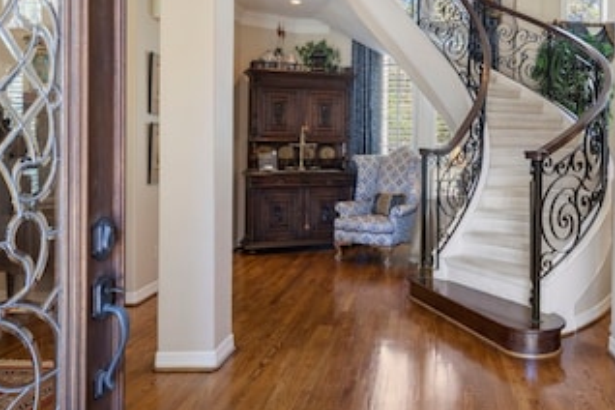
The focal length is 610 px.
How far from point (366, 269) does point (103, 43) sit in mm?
5315

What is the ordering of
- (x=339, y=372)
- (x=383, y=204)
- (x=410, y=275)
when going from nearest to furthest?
1. (x=339, y=372)
2. (x=410, y=275)
3. (x=383, y=204)

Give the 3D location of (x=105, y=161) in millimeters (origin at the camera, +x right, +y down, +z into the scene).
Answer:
(-406, -97, 1362)

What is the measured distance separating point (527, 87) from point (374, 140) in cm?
223

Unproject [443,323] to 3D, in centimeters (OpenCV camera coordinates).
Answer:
(101, 86, 442)

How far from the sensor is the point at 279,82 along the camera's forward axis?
7.54 metres

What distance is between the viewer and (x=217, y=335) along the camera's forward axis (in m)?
3.86

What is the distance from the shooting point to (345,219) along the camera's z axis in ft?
22.9

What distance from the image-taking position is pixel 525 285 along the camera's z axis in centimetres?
431

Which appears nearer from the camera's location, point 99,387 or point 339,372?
point 99,387

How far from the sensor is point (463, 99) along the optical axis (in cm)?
637

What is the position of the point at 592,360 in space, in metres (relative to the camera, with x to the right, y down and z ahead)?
(1.75, 0.96, 3.58)

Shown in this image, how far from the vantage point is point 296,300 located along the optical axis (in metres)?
5.30

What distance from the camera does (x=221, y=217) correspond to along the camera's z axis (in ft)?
12.7

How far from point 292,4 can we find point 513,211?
3636 millimetres

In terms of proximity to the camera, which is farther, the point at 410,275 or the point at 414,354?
the point at 410,275

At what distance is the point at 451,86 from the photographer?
6386 mm

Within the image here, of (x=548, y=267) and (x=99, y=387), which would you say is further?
(x=548, y=267)

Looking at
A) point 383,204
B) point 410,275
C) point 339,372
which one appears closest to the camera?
point 339,372

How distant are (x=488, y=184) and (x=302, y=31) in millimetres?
3806

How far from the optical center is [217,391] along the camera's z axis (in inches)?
137

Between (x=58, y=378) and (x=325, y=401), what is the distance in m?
2.10

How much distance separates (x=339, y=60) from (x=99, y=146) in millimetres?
6944
